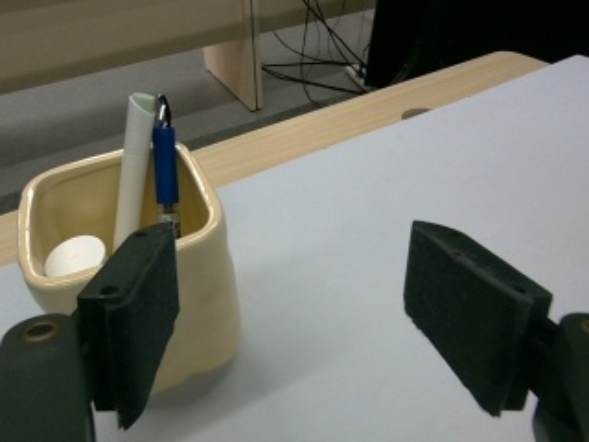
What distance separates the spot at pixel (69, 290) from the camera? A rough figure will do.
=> Around 14 centimeters
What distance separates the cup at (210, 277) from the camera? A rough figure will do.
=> Around 17 centimeters
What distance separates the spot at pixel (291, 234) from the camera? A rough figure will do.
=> Around 32 centimeters
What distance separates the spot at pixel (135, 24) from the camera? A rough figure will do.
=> Around 137 centimeters
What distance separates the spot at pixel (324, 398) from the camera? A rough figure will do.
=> Around 23 centimeters
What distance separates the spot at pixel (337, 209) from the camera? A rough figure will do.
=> Around 34 centimeters
